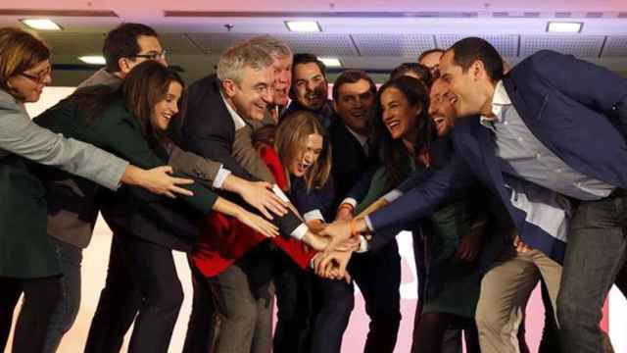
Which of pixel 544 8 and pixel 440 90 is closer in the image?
pixel 440 90

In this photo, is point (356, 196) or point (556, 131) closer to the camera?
point (556, 131)

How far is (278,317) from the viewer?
4027mm

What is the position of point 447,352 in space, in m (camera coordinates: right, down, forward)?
(0.52, 0.68, 3.89)

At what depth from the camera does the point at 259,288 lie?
12.1ft

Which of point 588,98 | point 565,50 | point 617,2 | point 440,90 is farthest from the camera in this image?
point 565,50

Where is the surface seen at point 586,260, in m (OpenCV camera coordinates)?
(0.87, 0.27, 3.22)

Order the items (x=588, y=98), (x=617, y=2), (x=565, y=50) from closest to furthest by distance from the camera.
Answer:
1. (x=588, y=98)
2. (x=617, y=2)
3. (x=565, y=50)

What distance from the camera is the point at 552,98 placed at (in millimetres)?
3152

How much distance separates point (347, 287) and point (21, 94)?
1.42m

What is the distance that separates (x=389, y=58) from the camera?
858 centimetres

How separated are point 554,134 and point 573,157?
9cm

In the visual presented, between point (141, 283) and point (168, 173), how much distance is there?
1.27 ft

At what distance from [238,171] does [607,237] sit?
4.20ft

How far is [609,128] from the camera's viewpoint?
318 cm

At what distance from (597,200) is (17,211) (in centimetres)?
189

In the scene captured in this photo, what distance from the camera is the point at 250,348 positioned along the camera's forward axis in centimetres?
365

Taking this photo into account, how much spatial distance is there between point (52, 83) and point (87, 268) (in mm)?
4221

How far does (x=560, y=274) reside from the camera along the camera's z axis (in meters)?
3.48

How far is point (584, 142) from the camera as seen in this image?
3.17m

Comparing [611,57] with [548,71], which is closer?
[548,71]

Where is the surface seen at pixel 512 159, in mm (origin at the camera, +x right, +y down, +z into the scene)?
(671, -58, 3385)

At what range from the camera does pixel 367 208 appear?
4035 millimetres
